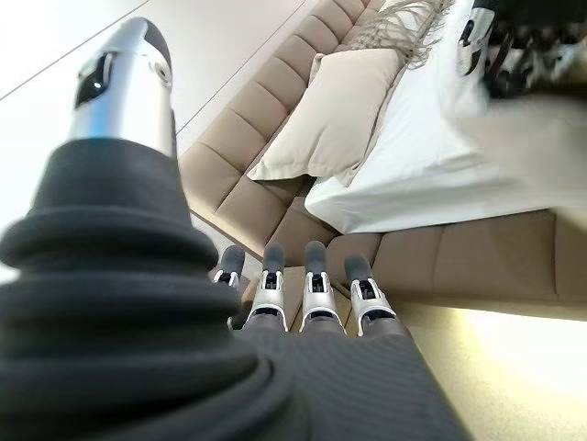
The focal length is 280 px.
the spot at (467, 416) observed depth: 577 mm
